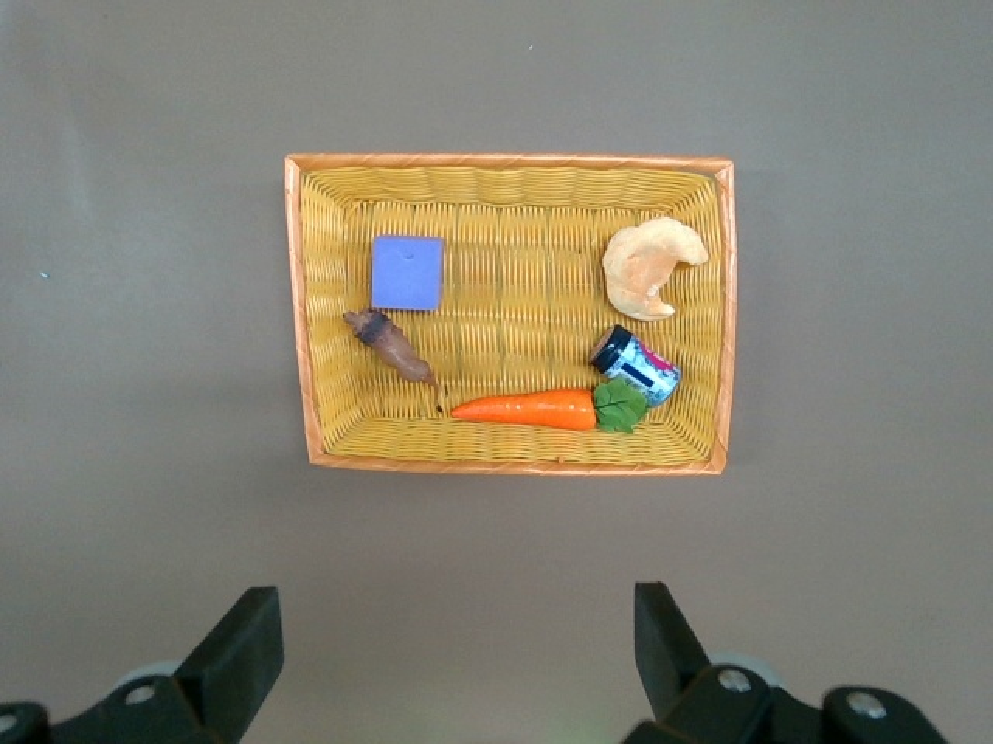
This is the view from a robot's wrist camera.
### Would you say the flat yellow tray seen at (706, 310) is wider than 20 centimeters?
yes

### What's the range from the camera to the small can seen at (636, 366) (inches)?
22.0 inches

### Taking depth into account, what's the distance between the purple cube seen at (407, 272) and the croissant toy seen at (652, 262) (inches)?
8.6 inches

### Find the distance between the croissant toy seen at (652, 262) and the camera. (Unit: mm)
538 millimeters

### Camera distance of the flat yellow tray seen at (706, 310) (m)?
0.556 meters

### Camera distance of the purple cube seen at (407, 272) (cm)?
53.7 centimeters

